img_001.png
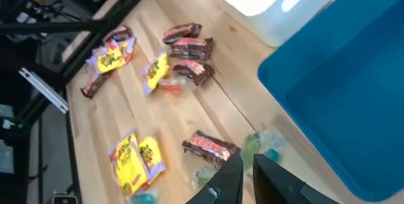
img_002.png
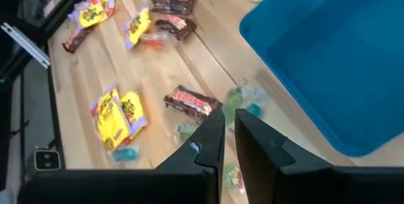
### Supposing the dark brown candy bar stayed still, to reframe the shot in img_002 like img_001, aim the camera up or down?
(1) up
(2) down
(1) up

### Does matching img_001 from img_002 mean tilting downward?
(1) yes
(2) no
(2) no

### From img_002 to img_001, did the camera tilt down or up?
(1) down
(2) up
(2) up

